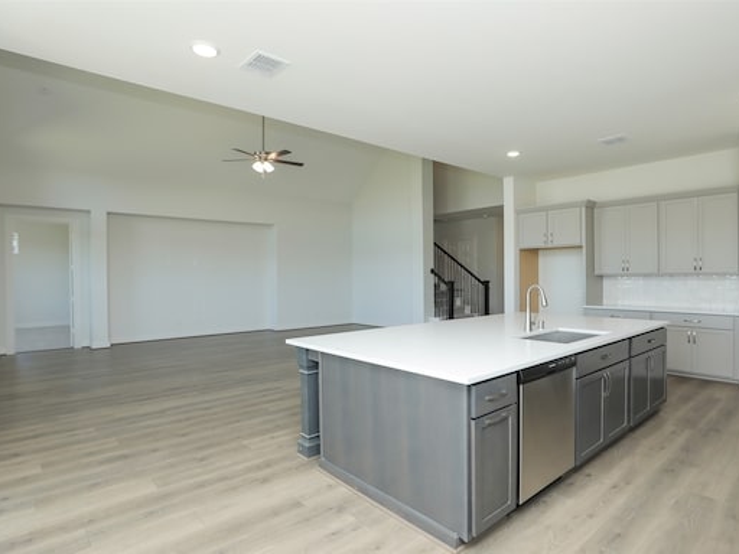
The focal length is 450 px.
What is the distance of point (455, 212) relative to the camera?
31.8 ft

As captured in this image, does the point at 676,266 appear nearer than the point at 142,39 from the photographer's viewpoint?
No

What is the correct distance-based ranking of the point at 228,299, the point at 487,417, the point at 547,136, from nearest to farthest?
the point at 487,417, the point at 547,136, the point at 228,299

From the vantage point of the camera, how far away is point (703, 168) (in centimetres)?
526

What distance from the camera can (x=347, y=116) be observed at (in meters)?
4.23

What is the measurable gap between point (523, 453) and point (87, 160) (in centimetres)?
805

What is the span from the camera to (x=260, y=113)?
4.21m

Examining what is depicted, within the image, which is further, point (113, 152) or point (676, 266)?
point (113, 152)

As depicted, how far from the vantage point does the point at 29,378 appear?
5.72m

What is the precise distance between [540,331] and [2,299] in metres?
7.90

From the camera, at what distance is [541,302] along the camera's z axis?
327cm

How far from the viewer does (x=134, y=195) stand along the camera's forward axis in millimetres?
8280

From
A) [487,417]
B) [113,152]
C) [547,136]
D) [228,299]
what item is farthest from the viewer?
[228,299]

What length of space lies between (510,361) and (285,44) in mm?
2391

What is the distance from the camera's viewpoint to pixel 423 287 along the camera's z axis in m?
9.04

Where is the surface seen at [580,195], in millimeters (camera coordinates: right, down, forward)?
(3134, -1207, 6463)

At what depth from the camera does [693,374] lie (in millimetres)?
5013

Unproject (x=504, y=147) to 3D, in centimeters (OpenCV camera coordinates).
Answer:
(159, -152, 520)

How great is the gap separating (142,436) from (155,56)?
281 centimetres

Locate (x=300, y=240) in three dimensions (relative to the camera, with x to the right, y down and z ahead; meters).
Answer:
(-1.50, -0.82, 10.18)

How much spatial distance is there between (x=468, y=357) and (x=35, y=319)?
1175 centimetres

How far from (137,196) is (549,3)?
306 inches

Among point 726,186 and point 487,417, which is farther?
point 726,186
